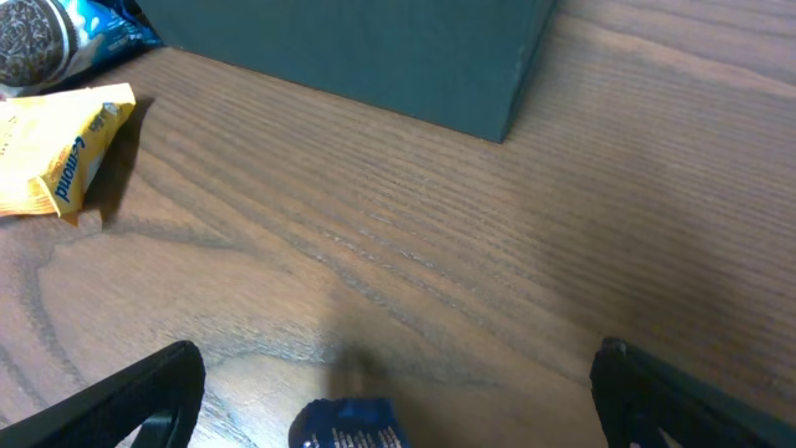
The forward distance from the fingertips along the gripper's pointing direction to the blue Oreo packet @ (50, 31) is 0.146 meters.
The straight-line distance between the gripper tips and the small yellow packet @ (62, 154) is 0.169 meters.
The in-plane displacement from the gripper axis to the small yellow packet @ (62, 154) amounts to 0.139 meters left and 0.027 meters up.
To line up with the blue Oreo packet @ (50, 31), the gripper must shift left.
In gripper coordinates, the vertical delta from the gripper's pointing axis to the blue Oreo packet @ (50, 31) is 0.075 meters up.
